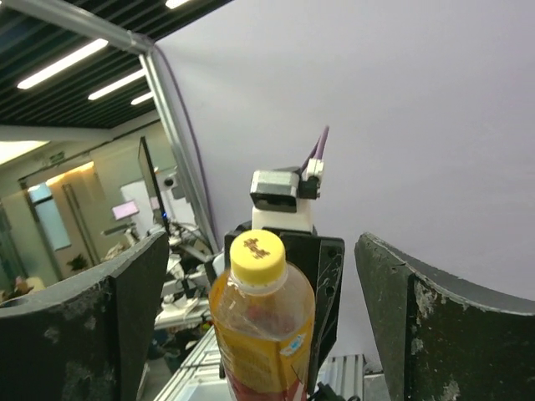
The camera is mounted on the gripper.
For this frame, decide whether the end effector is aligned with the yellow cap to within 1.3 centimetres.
No.
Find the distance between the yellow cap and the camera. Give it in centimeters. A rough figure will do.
17 centimetres.
